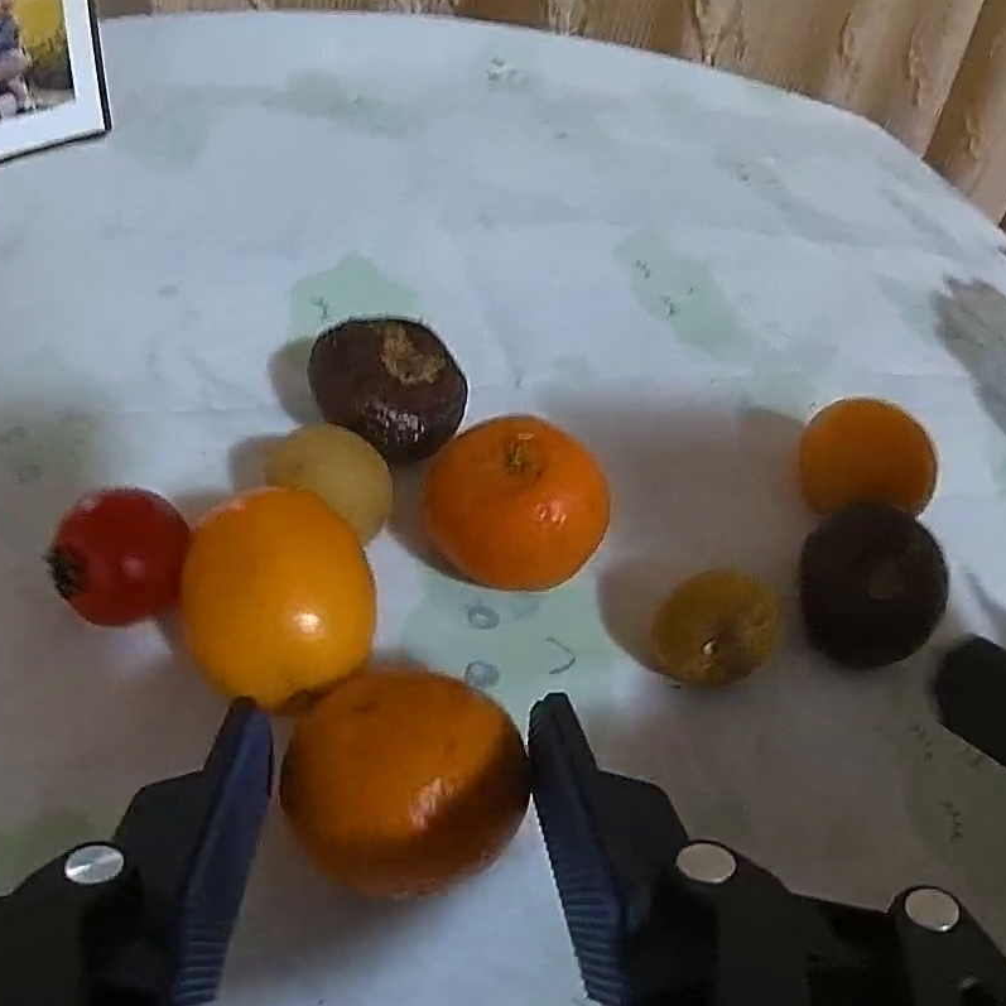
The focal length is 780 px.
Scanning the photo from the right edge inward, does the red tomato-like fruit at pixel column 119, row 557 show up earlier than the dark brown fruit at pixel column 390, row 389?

No

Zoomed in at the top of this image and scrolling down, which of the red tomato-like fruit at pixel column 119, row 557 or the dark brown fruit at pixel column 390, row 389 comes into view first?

The dark brown fruit

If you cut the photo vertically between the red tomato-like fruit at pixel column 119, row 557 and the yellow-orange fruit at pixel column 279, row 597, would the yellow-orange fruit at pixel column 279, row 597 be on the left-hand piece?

No

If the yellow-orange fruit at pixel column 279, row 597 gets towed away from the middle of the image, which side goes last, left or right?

Right

